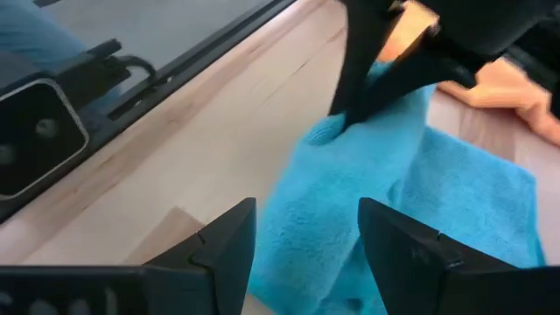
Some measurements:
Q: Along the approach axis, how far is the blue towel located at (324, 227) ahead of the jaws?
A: 12 millimeters
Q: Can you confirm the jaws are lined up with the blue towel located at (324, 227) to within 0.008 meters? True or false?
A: false
